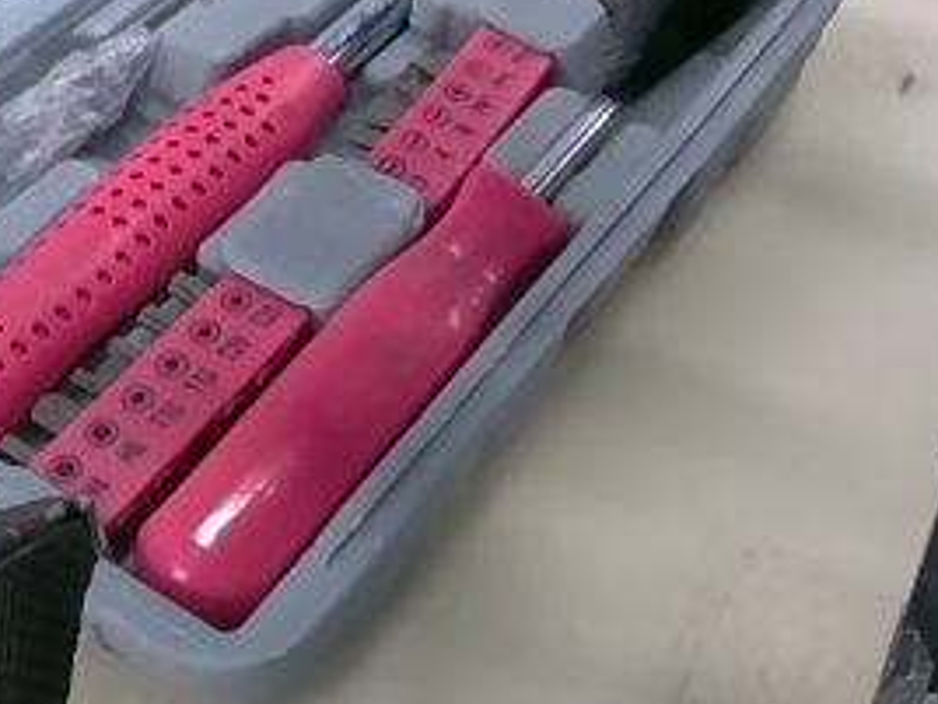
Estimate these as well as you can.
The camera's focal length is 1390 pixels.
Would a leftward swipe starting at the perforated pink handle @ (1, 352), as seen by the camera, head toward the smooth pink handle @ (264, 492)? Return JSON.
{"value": "no"}
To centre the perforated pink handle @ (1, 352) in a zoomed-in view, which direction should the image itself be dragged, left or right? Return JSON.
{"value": "right"}
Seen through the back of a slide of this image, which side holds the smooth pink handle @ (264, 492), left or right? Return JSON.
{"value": "right"}
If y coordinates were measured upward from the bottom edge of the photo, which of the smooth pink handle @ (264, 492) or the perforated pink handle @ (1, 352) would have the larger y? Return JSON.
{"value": "the perforated pink handle"}
